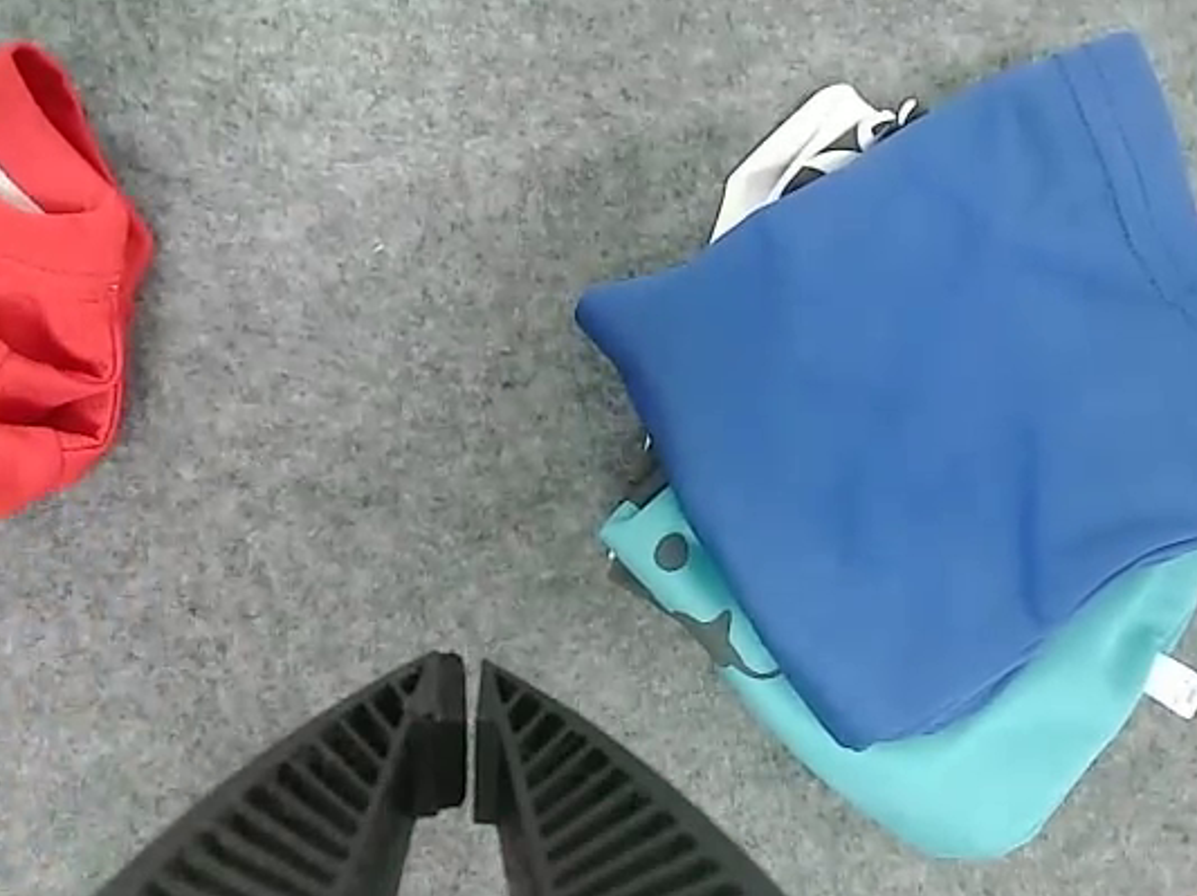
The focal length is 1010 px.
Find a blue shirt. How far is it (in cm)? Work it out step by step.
Position in the image: (917, 385)
Edges: (851, 167), (1081, 602)
Apparent span = √((1081 − 851)² + (602 − 167)²) = 492 px
Actual span ≈ 12.8 cm
Depth = focal length × actual span / apparent span = 1010 × 12.8 / 492 = 26.3 cm
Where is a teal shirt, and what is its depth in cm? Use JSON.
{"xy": [962, 775], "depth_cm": 26.4}
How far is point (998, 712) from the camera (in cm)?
26.6
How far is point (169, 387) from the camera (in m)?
0.280
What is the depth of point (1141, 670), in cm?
28.1
